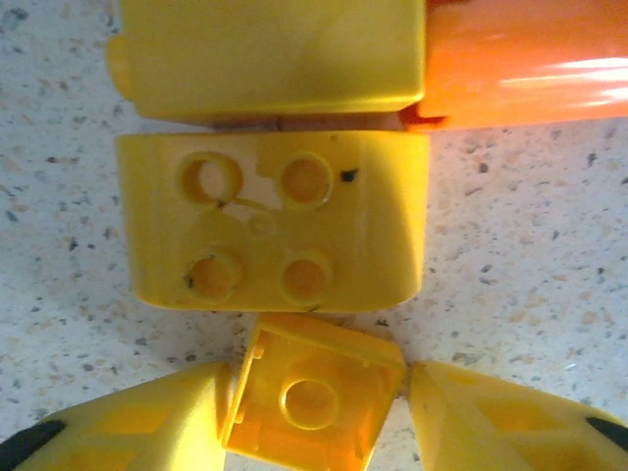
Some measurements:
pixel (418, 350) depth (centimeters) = 9.0
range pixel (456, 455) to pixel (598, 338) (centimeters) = 4.8
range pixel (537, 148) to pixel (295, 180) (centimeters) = 5.3
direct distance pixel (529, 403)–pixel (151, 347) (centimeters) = 8.3
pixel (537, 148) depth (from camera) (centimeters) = 7.9
